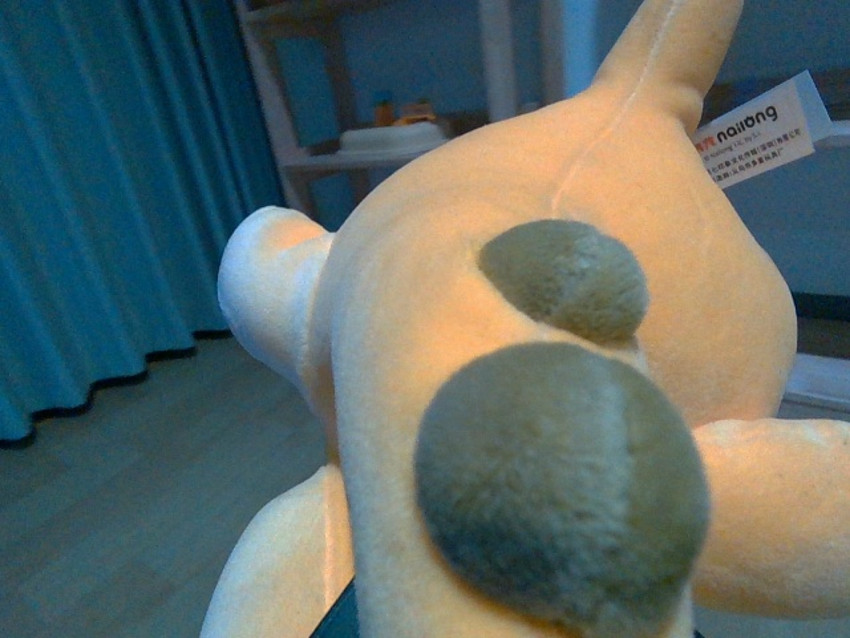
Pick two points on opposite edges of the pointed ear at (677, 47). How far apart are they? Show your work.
Real size ≈ 2.6 cm
Opposite edges: (630, 23), (717, 67)
Size in pixels = √((717 − 630)² + (67 − 23)²) = 97 px
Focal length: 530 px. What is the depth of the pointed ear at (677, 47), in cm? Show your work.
Distance from the camera = focal length × real size / size in pixels = 530 × 2.6 / 97 = 14.2 cm
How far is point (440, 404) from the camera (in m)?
0.066
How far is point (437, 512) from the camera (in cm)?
6.0
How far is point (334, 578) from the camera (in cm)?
10.8
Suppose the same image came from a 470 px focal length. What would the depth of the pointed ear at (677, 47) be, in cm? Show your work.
Distance from the camera = focal length × real size / size in pixels = 470 × 2.6 / 97 = 12.6 cm
